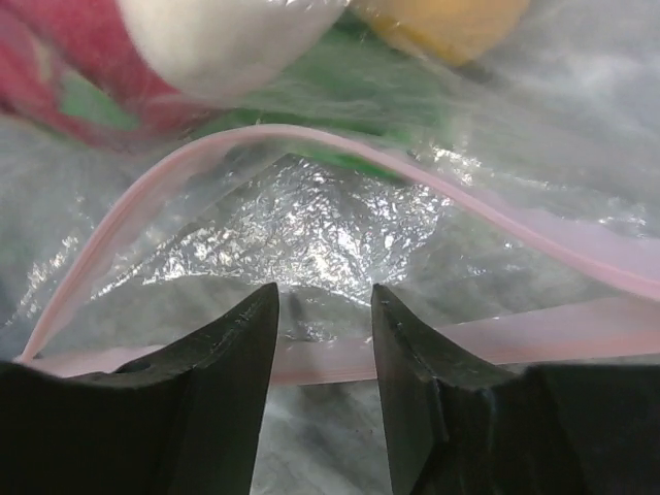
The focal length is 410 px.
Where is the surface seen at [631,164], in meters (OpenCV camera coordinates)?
(0.096, -0.026, 0.131)

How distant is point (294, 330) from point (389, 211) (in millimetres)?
60

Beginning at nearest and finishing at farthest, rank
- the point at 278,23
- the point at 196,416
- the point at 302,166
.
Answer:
the point at 196,416 → the point at 278,23 → the point at 302,166

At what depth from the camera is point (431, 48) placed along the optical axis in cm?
14.4

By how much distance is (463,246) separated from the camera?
0.475 feet

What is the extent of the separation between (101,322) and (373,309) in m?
0.13

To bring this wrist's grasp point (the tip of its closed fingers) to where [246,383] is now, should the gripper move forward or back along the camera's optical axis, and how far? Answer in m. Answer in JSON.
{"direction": "back", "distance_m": 0.044}

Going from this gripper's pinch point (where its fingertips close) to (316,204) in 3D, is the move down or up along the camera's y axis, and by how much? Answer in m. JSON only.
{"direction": "up", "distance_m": 0.034}

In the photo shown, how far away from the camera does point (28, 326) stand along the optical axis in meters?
0.20

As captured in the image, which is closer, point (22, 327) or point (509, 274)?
point (509, 274)

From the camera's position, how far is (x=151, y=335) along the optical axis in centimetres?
18.0

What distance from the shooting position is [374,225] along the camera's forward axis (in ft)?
0.50

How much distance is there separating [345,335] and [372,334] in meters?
0.01

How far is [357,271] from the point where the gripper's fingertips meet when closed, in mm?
16

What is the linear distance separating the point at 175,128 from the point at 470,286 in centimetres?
13.9

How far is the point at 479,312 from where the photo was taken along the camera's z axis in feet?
0.47

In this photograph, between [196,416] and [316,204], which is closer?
[196,416]

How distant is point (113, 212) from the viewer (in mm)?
183

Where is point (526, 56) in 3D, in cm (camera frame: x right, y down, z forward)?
(6.6, -6.6, 14.0)

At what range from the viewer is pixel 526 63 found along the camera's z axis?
0.14 meters

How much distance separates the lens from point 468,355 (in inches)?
3.32

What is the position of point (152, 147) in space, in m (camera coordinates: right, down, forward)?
(-0.084, -0.044, 0.182)

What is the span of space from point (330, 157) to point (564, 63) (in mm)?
88

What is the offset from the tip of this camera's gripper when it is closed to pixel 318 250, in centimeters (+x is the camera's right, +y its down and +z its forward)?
(-0.2, -1.7, 1.0)

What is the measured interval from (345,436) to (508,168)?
116 millimetres

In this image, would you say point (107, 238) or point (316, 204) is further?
point (107, 238)

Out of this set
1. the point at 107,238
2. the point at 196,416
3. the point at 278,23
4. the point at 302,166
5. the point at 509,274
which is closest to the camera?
the point at 196,416
